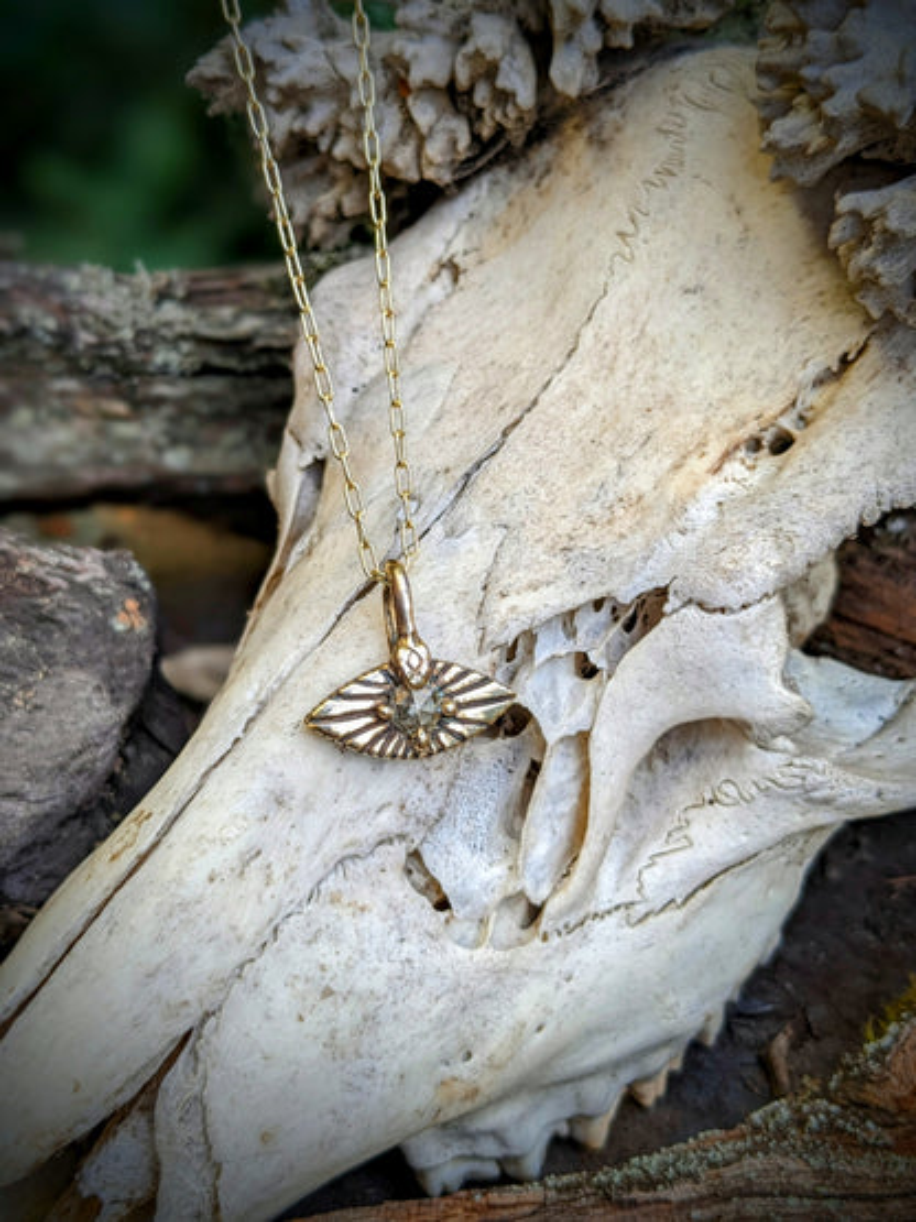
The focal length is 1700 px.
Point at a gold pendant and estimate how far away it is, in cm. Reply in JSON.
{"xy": [408, 694], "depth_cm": 15.5}
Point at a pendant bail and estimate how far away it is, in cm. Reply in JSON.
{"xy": [404, 628], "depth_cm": 15.7}
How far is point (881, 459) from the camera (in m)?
0.16
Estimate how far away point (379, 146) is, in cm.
18.1
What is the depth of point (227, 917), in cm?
15.1
